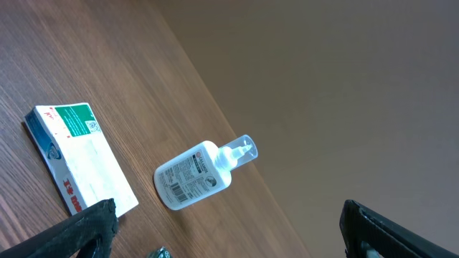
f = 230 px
<question>Give the straight-line distance between the white box at <66, 132> and the tool tip. Answer in cm. A rough figure will do.</question>
<answer>19</answer>
